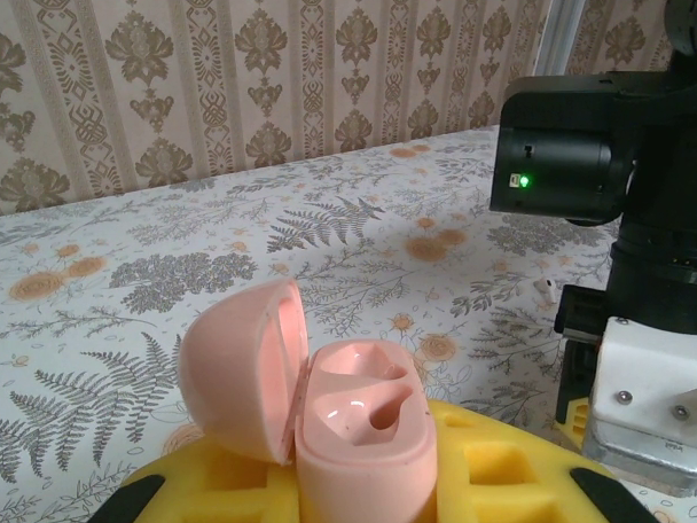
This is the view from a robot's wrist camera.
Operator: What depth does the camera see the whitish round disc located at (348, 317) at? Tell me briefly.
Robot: I don't see any whitish round disc in this image.
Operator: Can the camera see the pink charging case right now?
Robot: yes
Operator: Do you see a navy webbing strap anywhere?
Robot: no
